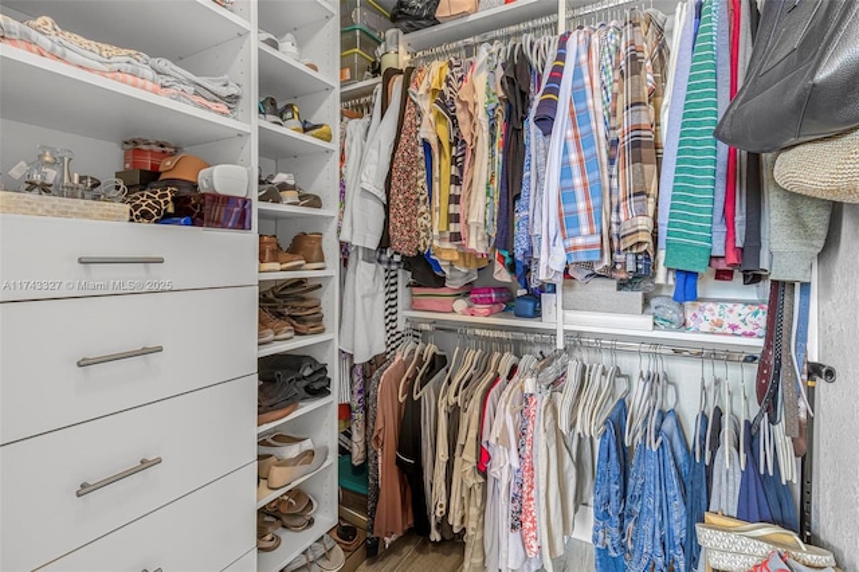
Is the pair of shoes on shelf at (291, 118) at less than 80 cm from the camera? (yes/no)
no

the depth at the flat shoe at (295, 467)? Roughly is fine.
159 cm

Tell me which of point (509, 339) and point (206, 59) sits nearer to the lens.
point (206, 59)

Let me know whether point (183, 492) is farther from the camera than 60 cm. (yes/no)
yes

Give me the range from the camera to point (65, 49). Roughly is fine.
109 cm

Distance from the pair of shoes on shelf at (291, 118) to the flat shoe at (295, 467)? Roughly is fine.
113 cm

Could you work out the distance between point (509, 339) and point (183, 492)? Roughly is fine.
113 cm

